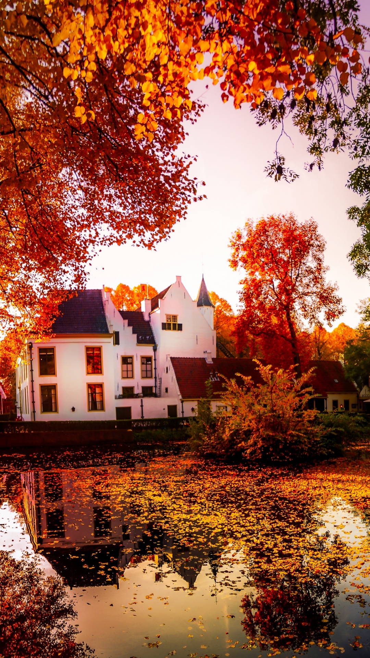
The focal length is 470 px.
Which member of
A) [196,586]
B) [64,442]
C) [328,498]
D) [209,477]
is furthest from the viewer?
[64,442]

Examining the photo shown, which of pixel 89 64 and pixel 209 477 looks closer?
pixel 89 64

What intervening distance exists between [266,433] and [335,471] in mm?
2107

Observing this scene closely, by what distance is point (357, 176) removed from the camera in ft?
40.4

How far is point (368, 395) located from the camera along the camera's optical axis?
48.1 m

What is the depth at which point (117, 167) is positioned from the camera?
28.0 ft

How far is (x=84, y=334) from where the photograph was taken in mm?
29891

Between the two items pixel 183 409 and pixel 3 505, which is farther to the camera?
pixel 183 409

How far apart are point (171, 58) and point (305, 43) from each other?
4.69 ft

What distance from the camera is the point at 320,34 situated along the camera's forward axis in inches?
167

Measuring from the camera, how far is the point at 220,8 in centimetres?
434

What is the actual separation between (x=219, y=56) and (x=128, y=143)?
466 cm

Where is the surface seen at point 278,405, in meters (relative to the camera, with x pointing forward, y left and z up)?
(13.60, -2.69, -2.19)

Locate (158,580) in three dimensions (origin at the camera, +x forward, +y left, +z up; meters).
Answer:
(5.09, 0.29, -2.71)

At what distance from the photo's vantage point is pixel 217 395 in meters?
33.9

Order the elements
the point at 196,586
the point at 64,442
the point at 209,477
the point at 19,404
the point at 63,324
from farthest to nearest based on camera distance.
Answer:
the point at 19,404 → the point at 63,324 → the point at 64,442 → the point at 209,477 → the point at 196,586

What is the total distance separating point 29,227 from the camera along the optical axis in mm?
11602

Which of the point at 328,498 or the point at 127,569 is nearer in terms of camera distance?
the point at 127,569

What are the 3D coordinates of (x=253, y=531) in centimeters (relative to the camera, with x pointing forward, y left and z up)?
(669, -97, -286)

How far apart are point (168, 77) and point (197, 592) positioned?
5340mm

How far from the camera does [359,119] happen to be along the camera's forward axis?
21.5 feet

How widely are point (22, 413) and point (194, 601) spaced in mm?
32322

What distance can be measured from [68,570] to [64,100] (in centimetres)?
698
